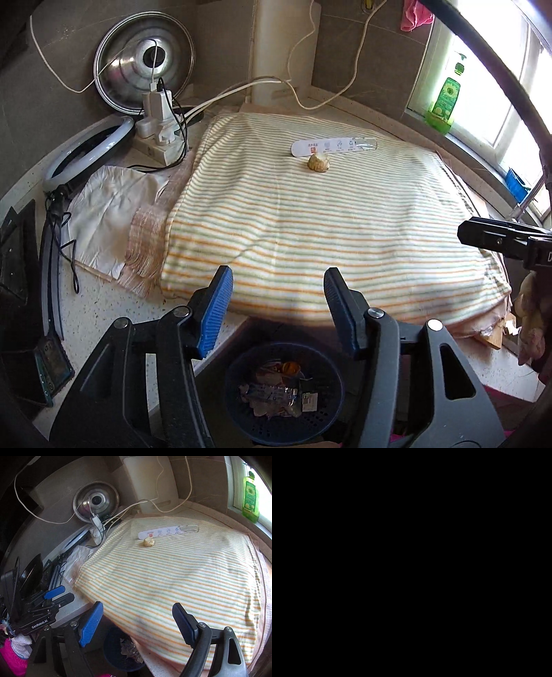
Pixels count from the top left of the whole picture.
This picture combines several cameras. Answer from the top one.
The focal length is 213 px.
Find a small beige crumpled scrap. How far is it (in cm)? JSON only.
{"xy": [318, 162], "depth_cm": 32.4}
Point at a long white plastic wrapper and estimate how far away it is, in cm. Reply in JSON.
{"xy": [333, 146], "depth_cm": 37.8}
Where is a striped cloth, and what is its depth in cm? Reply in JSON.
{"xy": [311, 220], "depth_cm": 26.7}
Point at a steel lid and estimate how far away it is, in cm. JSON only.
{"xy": [145, 62], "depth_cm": 33.6}
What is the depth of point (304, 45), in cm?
47.6
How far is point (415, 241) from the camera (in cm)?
25.9
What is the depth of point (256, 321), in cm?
19.7
